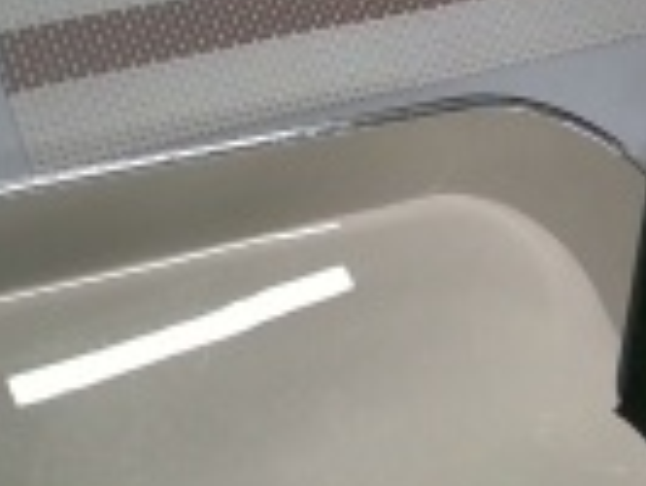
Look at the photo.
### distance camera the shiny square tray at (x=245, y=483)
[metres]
Its depth is about 0.152 metres.

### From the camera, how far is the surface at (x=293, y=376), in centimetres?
Depth: 16.0 centimetres.

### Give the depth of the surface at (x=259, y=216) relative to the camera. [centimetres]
The camera is 16.1 centimetres from the surface at (x=259, y=216).

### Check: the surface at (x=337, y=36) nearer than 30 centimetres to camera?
Yes.

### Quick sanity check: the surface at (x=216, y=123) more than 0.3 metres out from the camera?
No.

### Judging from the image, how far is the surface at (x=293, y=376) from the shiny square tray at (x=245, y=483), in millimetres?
The distance is about 18 millimetres.

